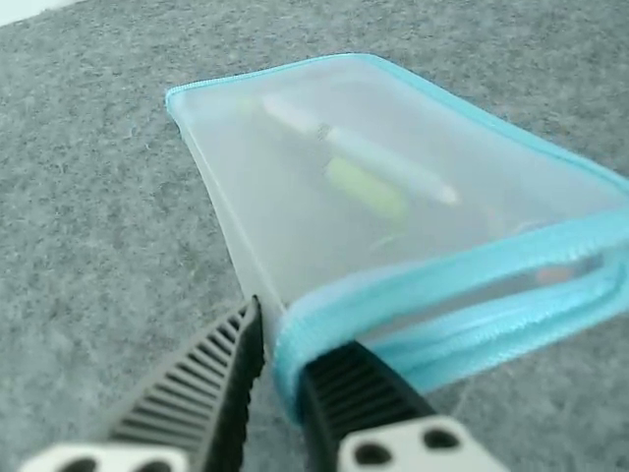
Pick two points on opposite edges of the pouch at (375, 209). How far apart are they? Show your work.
Physical span ~ 16.4 cm
Edge pixels: (235, 267), (543, 140)
Span in the image = sqrt((543 - 235)**2 + (267 - 140)**2) = 333 px
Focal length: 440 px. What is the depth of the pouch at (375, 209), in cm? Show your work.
Depth = focal length * physical span / span in the image = 440 * 16.4 / 333 = 21.7 cm
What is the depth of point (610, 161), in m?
0.21
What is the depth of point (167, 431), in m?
0.08
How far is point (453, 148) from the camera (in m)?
0.23
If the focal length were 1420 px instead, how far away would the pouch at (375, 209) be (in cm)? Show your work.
Depth = focal length * physical span / span in the image = 1420 * 16.4 / 333 = 69.9 cm
